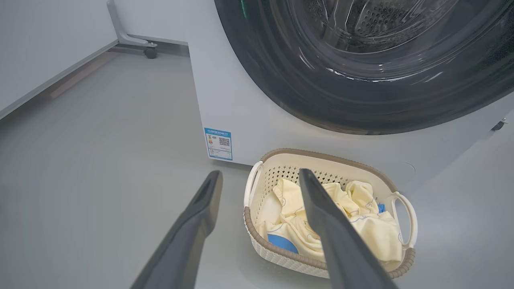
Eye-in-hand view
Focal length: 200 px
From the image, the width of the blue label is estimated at 0.064 m.
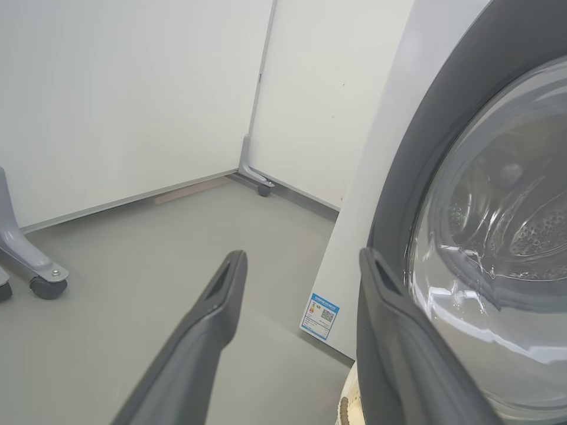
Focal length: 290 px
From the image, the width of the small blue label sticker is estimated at 0.061 m.
